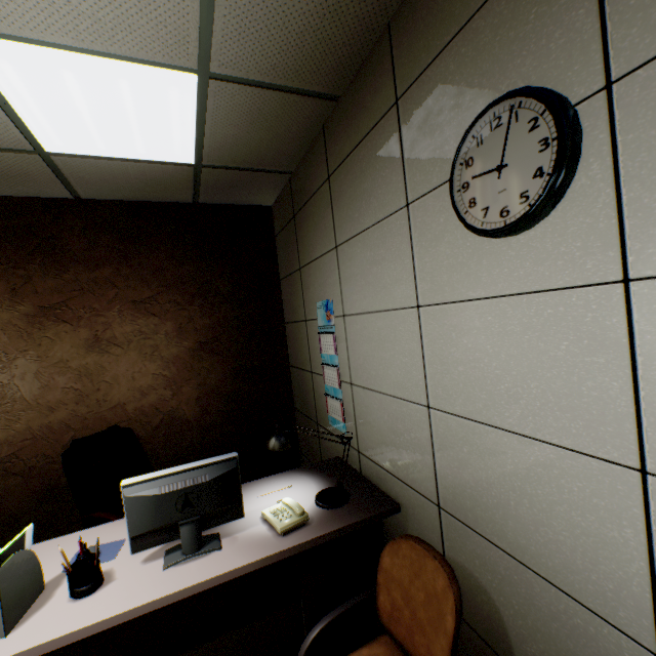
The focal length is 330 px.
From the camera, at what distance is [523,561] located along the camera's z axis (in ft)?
3.92

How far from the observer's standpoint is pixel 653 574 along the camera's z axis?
0.84m

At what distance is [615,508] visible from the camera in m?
0.91

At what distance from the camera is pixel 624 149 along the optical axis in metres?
0.80

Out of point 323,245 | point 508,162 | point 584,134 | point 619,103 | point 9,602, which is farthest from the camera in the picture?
point 323,245

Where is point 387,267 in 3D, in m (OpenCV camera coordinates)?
(0.32, -0.33, 1.77)

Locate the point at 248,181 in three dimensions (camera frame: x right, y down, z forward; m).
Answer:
(-0.74, -1.35, 3.04)

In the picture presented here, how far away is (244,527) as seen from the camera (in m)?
1.76

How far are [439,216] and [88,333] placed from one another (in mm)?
3152

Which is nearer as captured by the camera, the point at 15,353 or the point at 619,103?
the point at 619,103

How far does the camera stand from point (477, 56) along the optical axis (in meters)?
1.14

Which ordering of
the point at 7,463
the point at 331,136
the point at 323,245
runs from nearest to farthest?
1. the point at 331,136
2. the point at 323,245
3. the point at 7,463

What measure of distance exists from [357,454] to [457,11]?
239 cm

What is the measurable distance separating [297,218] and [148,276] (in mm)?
1575

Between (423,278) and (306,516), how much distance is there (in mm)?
1349

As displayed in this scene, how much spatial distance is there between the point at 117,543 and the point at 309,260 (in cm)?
225

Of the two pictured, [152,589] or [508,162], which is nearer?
[508,162]

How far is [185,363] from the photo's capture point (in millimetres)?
3307

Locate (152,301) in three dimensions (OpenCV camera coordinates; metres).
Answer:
(-1.72, -0.26, 3.21)

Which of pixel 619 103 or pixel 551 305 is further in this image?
pixel 551 305

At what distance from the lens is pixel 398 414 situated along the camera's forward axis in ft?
6.01

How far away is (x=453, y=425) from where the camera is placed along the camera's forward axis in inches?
56.9

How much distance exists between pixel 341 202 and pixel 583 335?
5.34 ft
